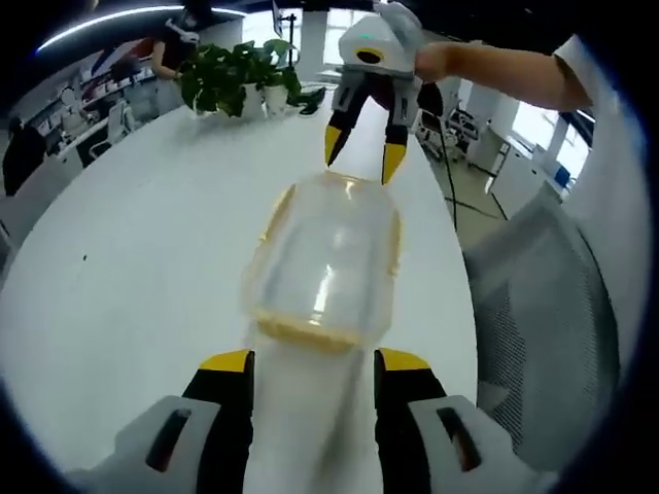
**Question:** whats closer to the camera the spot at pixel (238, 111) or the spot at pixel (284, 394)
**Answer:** Closer: the spot at pixel (284, 394)

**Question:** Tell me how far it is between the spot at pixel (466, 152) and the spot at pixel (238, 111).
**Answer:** I'd say 3345 millimeters.

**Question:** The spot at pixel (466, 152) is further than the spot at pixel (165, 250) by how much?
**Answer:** 2337 millimeters more distance.

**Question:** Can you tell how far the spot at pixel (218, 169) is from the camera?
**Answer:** I'd say 371 millimeters.

